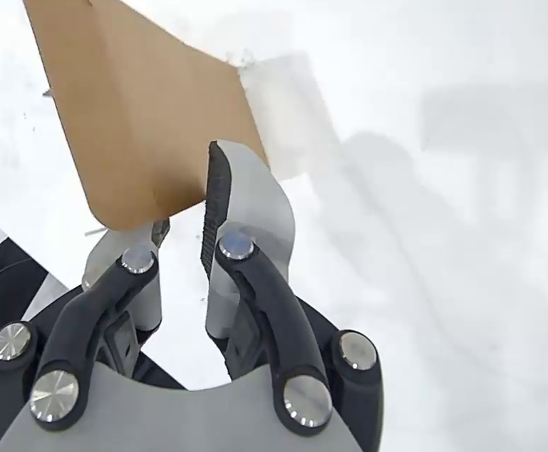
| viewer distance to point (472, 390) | 9.5 inches |
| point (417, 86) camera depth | 8.0 inches |
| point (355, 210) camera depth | 9.3 inches |
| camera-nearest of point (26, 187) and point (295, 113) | point (295, 113) |
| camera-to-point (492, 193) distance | 8.2 inches |
